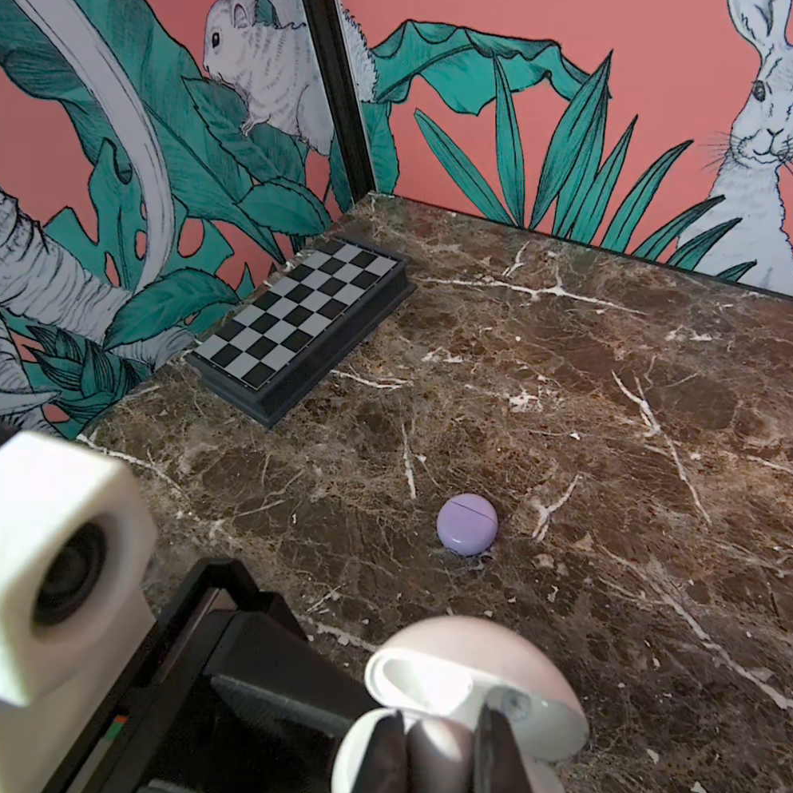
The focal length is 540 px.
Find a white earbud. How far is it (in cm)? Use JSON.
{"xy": [433, 775], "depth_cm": 7.5}
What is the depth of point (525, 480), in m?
0.47
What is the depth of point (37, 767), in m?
0.12
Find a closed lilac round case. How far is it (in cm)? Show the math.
Location: (466, 525)
Edges: (453, 553), (482, 496)
Apparent span = √((482 − 453)² + (553 − 496)²) = 64 px
True span ≈ 4.8 cm
Depth = focal length × true span / apparent span = 540 × 4.8 / 64 = 40.5 cm
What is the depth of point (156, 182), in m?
0.61
